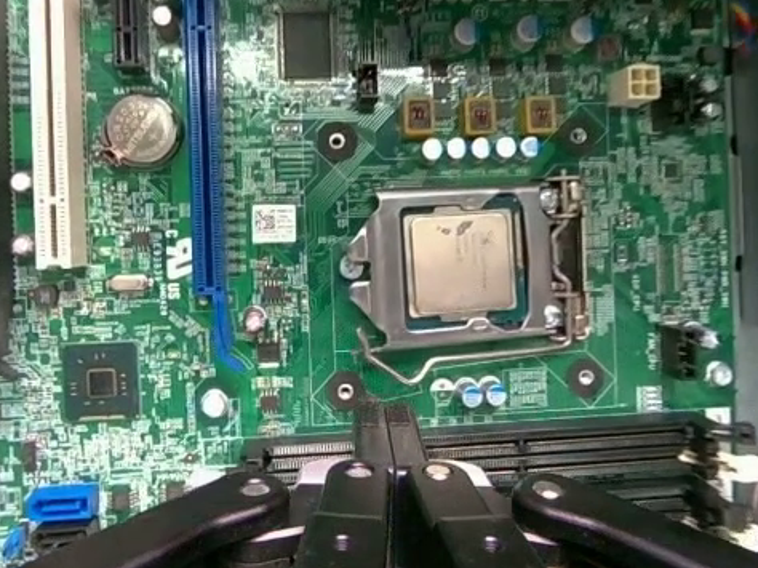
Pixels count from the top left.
the cpu width estimate: 1.3 inches.
the cpu depth from viewpoint: 7.5 inches.
